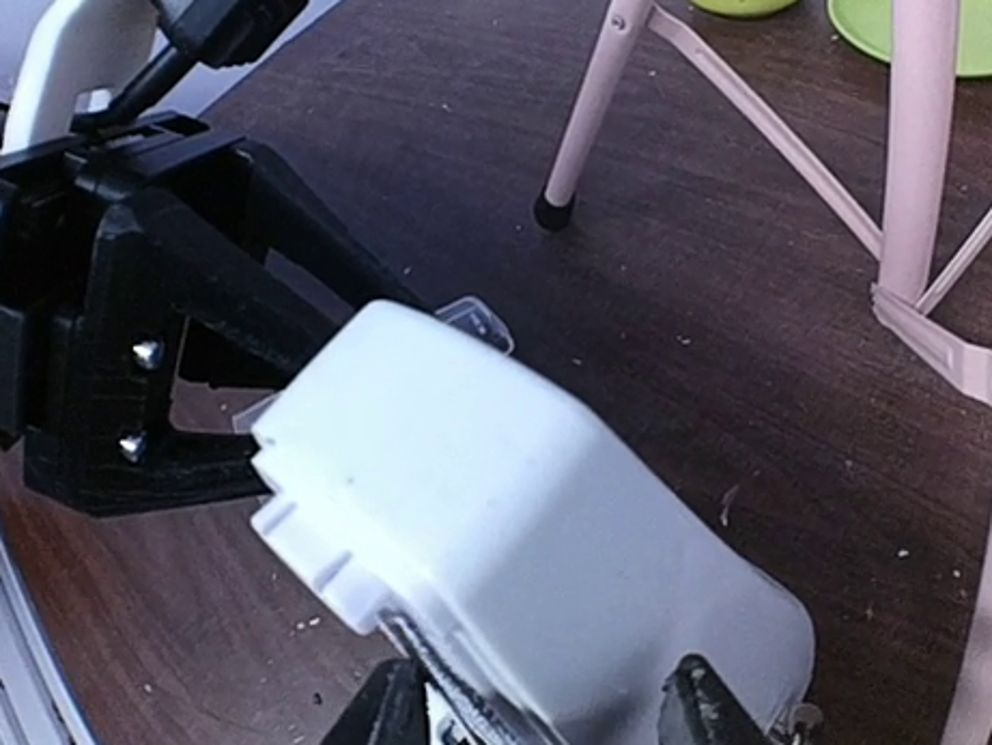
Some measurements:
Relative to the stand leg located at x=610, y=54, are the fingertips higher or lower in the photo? lower
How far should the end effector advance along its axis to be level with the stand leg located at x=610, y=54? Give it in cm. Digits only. 20.3
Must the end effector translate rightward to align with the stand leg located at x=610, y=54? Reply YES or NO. YES
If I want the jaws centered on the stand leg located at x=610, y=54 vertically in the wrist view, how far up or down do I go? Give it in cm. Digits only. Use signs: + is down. -6.6
